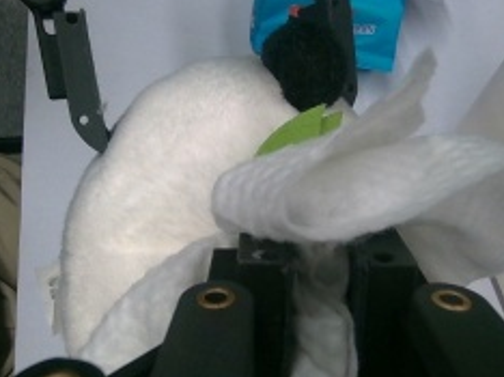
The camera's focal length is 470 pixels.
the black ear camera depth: 0.161 m.
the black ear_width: 0.023 m.
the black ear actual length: 0.033 m.
